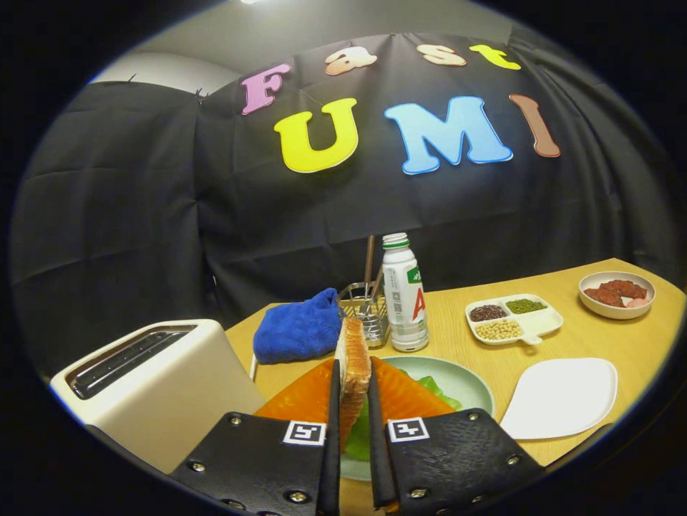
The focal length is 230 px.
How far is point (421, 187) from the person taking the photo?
24.40 inches

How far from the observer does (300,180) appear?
2.415ft

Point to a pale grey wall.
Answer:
(288,36)

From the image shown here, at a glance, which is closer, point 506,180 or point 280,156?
point 506,180

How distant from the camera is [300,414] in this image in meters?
0.075

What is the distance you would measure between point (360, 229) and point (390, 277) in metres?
0.396

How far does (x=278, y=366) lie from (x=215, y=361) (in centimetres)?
24.0

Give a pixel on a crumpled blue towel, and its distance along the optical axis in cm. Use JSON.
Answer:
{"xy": [300, 327], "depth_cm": 38.4}

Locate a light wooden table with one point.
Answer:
(610,337)

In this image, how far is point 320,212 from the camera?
73.2 cm

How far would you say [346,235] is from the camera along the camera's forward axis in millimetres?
717

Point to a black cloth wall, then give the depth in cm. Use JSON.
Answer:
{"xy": [345, 208], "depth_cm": 70.4}

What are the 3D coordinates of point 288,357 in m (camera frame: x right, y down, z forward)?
(-0.095, 0.192, 0.358)

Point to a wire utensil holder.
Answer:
(368, 309)

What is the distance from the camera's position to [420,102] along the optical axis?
1.852 ft

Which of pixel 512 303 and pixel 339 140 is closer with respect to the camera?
pixel 512 303

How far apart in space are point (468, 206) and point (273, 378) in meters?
0.666

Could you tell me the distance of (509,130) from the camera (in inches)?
19.12

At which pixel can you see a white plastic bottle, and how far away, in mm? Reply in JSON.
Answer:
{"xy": [405, 293], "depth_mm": 320}

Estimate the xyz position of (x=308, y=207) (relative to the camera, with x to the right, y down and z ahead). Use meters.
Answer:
(-0.113, -0.189, 0.741)

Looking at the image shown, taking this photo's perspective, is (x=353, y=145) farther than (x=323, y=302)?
Yes

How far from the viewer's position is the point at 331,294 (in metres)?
0.463

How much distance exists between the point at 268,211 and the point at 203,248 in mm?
409
